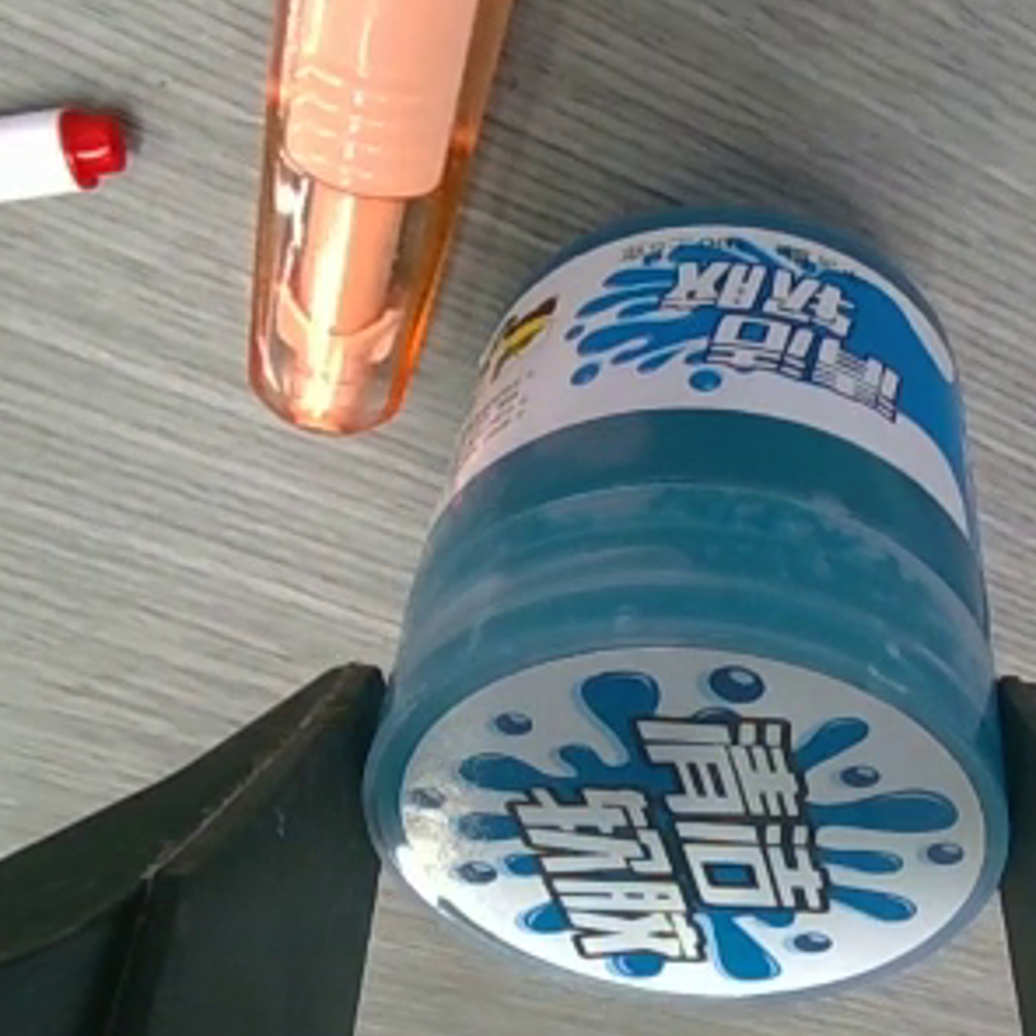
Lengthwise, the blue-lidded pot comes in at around 8.9 cm.
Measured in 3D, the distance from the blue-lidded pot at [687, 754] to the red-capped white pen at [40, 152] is 11.0 cm.
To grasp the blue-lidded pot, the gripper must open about 5.7 cm.
